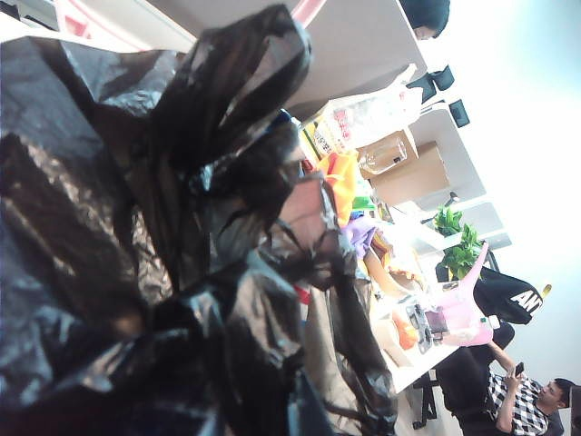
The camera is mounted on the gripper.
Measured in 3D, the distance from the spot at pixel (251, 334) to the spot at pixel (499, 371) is 3.578 m.
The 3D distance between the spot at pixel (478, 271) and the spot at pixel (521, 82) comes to 3.929 m.
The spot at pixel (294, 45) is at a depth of 0.107 m.
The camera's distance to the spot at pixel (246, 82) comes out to 0.114 m.
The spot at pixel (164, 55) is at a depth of 0.171 m.
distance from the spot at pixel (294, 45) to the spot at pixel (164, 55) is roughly 0.087 m
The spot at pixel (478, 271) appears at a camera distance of 1.485 m.
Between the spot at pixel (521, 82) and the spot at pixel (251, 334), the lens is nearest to the spot at pixel (251, 334).
